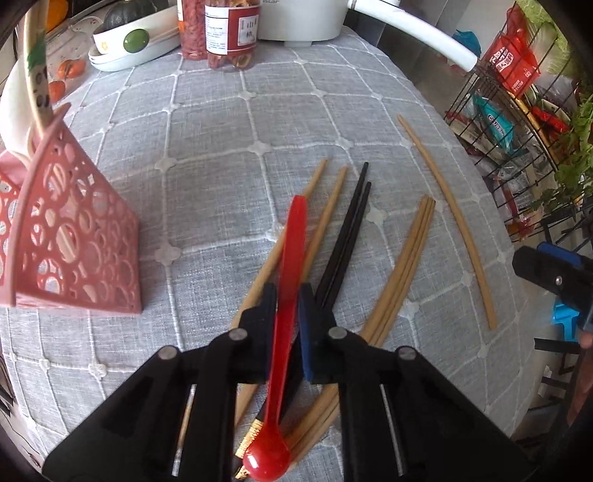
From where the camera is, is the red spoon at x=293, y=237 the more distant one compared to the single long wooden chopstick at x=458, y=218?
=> no
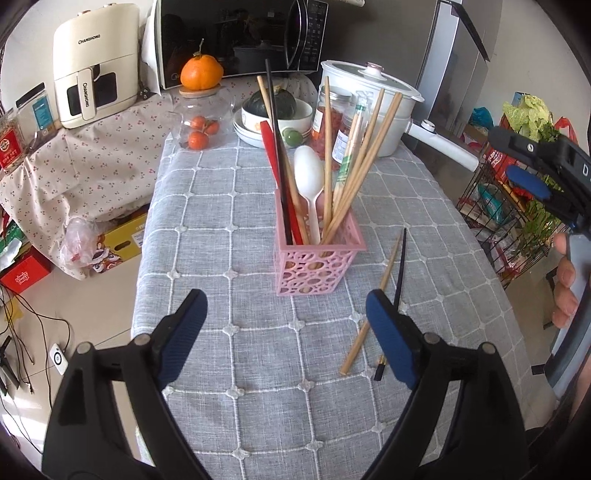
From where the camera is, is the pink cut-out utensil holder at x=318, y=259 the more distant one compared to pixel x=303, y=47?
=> no
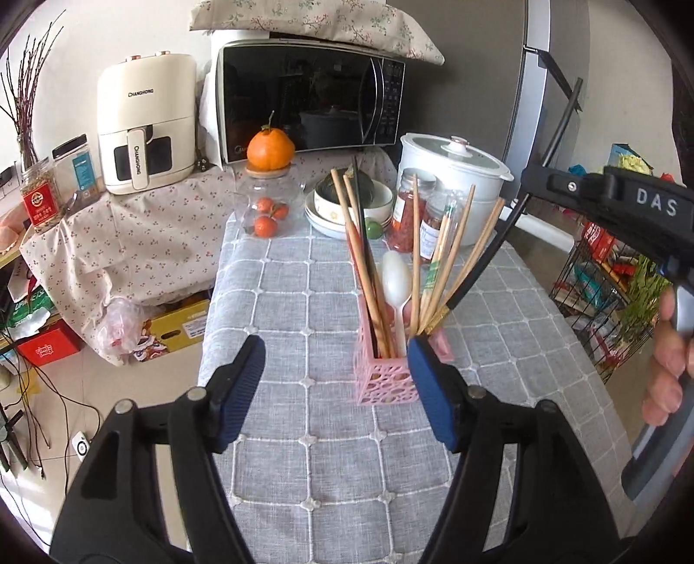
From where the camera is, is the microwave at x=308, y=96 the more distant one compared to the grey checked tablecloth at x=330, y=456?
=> yes
